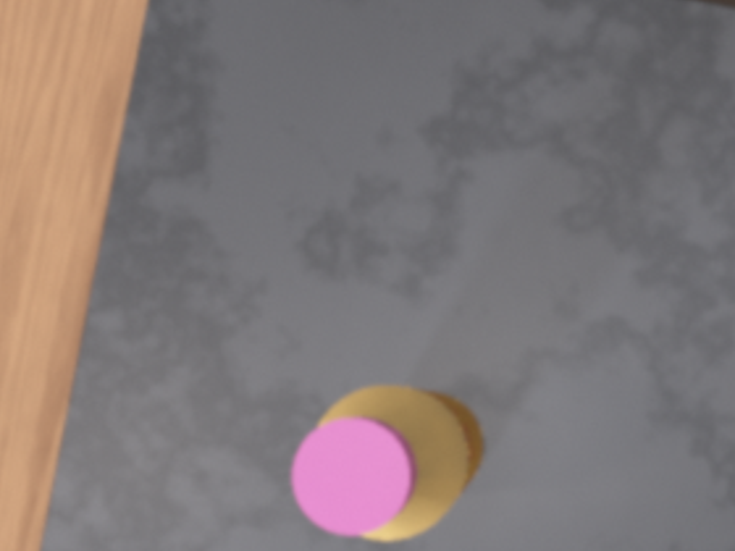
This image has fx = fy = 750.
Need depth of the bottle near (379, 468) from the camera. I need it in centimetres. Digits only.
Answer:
19.0
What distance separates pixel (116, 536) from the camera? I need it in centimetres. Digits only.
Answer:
36.6
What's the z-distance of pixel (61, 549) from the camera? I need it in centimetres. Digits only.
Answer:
37.1
